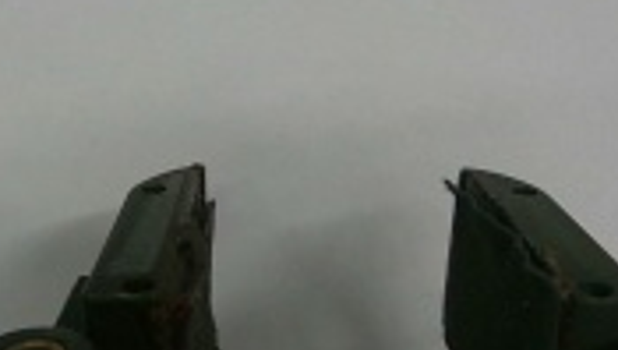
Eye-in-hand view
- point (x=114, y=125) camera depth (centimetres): 13
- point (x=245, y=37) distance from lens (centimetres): 15
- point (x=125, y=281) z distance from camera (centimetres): 7
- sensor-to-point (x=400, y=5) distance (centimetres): 16
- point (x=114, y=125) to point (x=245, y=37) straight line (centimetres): 3
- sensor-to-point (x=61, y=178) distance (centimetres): 13
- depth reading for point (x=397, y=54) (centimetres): 15
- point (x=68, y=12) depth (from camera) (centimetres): 14
